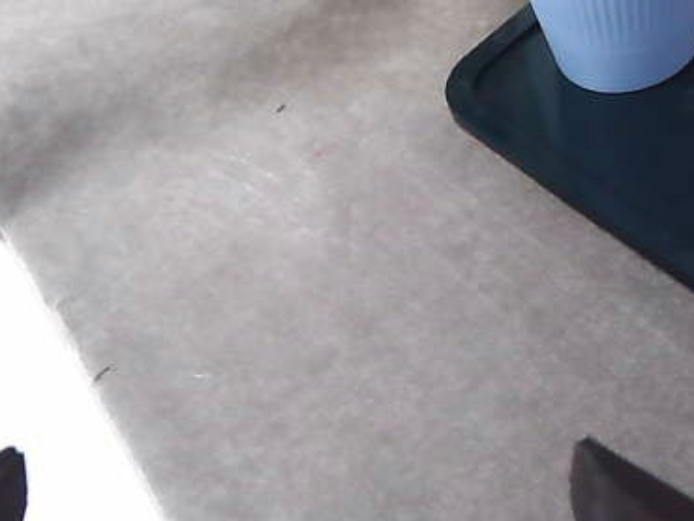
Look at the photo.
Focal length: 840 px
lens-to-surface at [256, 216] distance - 39.1 centimetres
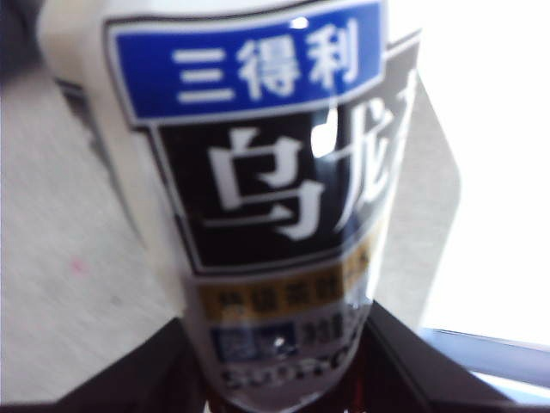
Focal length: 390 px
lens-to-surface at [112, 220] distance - 27.9 centimetres
